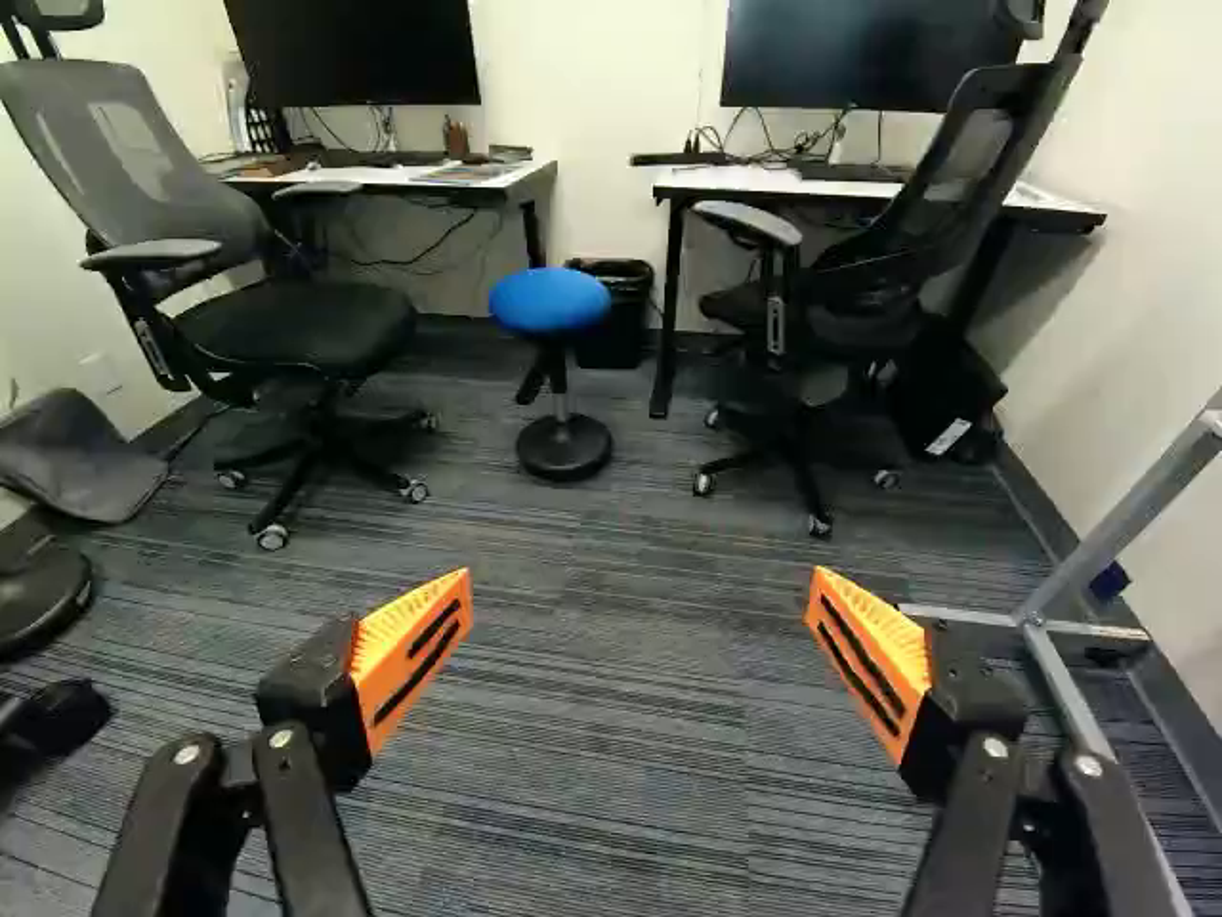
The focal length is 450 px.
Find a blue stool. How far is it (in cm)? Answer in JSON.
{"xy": [545, 304], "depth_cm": 112.2}
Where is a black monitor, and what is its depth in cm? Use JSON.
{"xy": [312, 52], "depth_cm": 145.5}
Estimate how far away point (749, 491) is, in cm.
148.0
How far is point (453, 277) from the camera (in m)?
2.166
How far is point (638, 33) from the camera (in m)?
1.523
